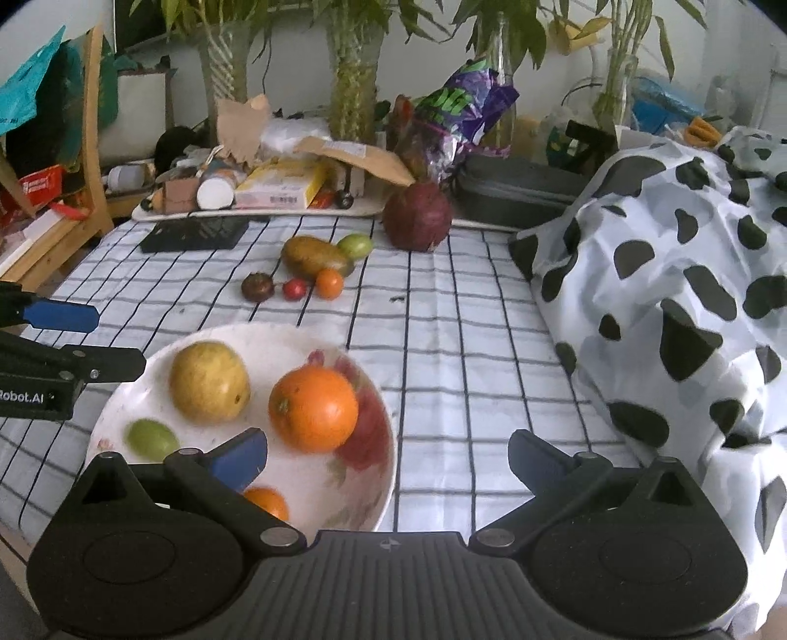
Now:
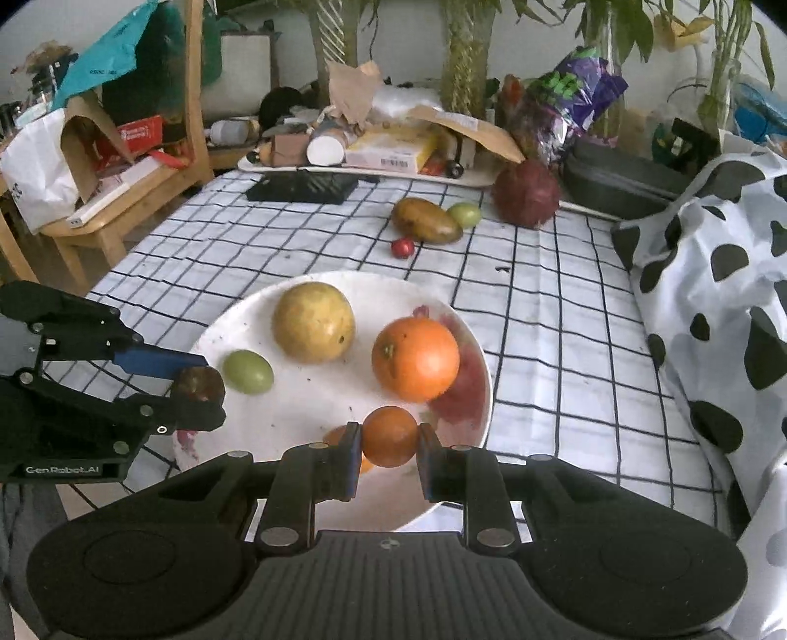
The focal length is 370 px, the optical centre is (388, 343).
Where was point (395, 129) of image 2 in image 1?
[283, 164]
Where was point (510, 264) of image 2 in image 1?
[405, 292]
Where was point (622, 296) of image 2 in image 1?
[524, 308]
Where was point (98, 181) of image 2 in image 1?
[3, 239]
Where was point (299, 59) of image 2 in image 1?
[193, 96]
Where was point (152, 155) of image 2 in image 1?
[52, 208]
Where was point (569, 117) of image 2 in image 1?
[459, 133]
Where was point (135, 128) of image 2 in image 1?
[36, 179]
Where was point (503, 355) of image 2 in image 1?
[405, 389]
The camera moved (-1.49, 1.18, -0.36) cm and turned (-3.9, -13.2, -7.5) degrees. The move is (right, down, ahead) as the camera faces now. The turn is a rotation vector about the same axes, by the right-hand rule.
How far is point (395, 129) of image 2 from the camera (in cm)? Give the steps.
Same point in image 1: (283, 164)
Lens distortion: too large to triangulate
Estimated depth ≈ 50.2 cm
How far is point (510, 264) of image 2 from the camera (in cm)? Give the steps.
Same point in image 1: (405, 292)
Lens distortion: small
With the camera's turn undone = (405, 292) rotated by (3.9, 13.2, 7.5) degrees = (502, 272)
Parallax in x = 502 - 510 = -8 px, too small to triangulate
Estimated depth ≈ 33.5 cm
